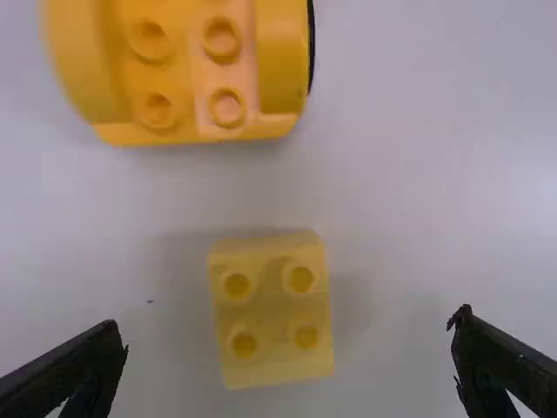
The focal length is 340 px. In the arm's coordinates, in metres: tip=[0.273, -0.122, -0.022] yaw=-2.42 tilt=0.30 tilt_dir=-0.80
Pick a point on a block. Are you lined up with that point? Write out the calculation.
Block: at (270, 280)
Spot straight below the gripper: (287, 335)
Gap right in the image ≈ -0.005 m
Gap up in the image ≈ 0.017 m
Image right, in the arm's axes = (cos(yaw), sin(yaw)) = (cos(-2.42), sin(-2.42)) = (-0.751, -0.661)
Image up, in the arm's axes = (-sin(yaw), cos(yaw)) = (0.661, -0.751)
Move = gap right × image right + gap up × image up = -0.005 × (-0.751, -0.661) + 0.017 × (0.661, -0.751) = (0.015, -0.009) m
Goal = tip + move = (0.273, -0.122) + (0.015, -0.009) = (0.288, -0.131) m
Distance to move = √(0.015² + (-0.009)²) = 0.017 m
Lined up (within 0.02 m)? 0.017 < 0.02, so yes
